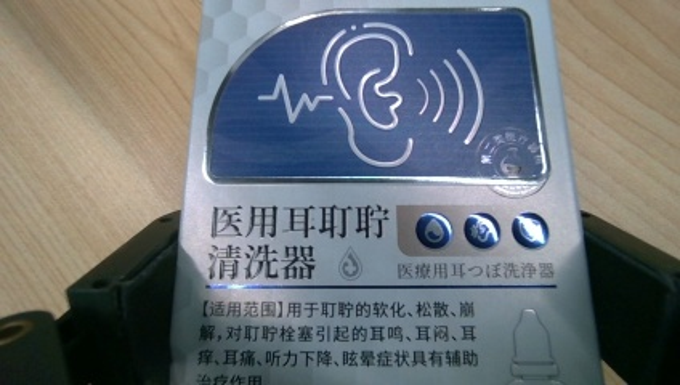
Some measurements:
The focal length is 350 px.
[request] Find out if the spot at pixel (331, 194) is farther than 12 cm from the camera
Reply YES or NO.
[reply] NO
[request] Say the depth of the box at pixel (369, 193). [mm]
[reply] The camera is 71 mm from the box at pixel (369, 193).
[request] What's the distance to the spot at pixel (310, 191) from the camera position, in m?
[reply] I'd estimate 0.071 m.
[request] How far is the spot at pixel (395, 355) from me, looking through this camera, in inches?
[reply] Its depth is about 2.6 in.
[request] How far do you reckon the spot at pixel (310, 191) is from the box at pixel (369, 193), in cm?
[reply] Just about 1.2 cm.
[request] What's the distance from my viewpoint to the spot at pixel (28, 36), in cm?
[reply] The camera is 12.9 cm from the spot at pixel (28, 36).
